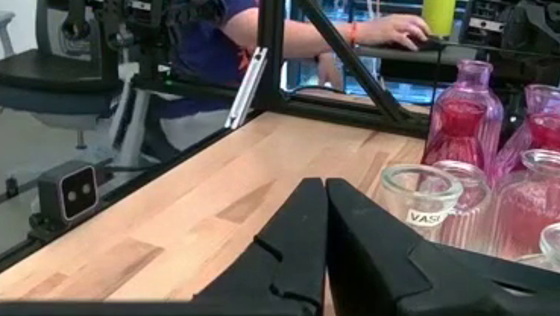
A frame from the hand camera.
Operator: Given 40 centimetres, is point (x=275, y=28) nearer the camera than that? True or false?
Robot: false
Operator: Q: distance between point (x=129, y=218) and point (x=106, y=255)? In cm, please. Roughly is fine. Spell it out.
Robot: seven centimetres
Operator: Point (x=106, y=255) and point (x=422, y=192): which of them is farther from the lens?
Robot: point (x=106, y=255)
Operator: How far apart are point (x=275, y=28) and point (x=422, y=192) in real space, point to point? In cm, please. Roughly is fine. Spell it out.
Robot: sixty centimetres
Operator: As seen in the photo, which lies farther from the camera: point (x=129, y=218) or point (x=64, y=75)?
Robot: point (x=64, y=75)
Operator: distance from point (x=427, y=173) to point (x=64, y=75)? In cm, please. Roughly is fine. Spell it out.
Robot: one hundred eighty-four centimetres
Operator: Does the camera see point (x=272, y=28) from a shorter distance than point (x=427, y=173)? True or false?
Robot: false
